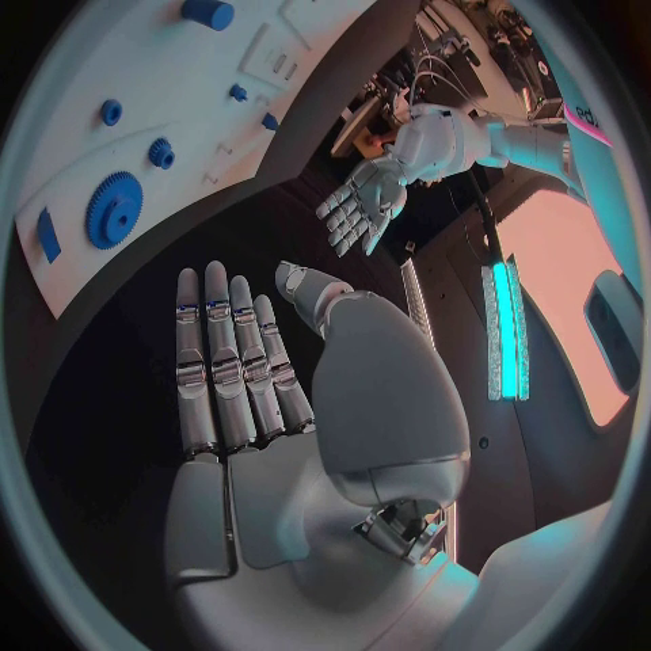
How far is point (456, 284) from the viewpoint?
163.2 cm

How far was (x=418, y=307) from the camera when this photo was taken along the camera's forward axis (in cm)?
188.4

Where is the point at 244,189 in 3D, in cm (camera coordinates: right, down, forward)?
(-17.7, -25.4, 35.9)

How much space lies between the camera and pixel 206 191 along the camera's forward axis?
22.4 cm

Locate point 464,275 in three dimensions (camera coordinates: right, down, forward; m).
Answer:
(1.559, -0.428, 1.587)

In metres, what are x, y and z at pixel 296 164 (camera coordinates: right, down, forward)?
(-0.084, -0.448, 0.539)

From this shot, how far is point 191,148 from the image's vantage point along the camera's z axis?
0.455 ft

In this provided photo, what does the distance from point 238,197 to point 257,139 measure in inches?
5.64

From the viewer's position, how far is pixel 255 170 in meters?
0.32

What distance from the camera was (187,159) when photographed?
144mm

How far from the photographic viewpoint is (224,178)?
247 millimetres

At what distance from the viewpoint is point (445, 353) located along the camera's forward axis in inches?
55.33

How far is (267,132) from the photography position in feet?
0.82
